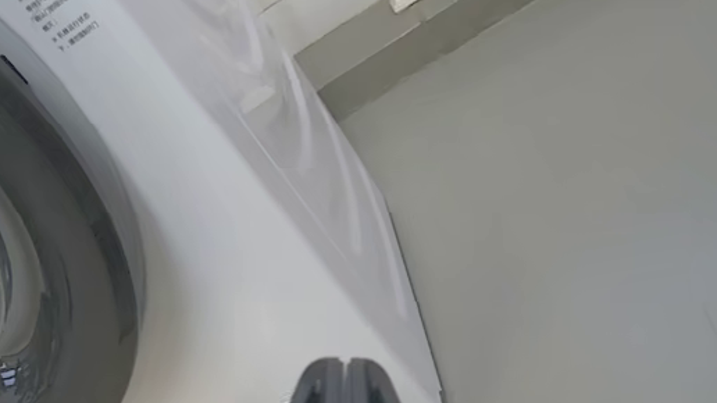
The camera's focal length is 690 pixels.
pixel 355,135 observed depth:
114 cm
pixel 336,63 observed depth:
119 cm
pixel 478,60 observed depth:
111 cm
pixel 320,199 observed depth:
55 cm
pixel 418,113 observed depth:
108 cm
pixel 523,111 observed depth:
92 cm
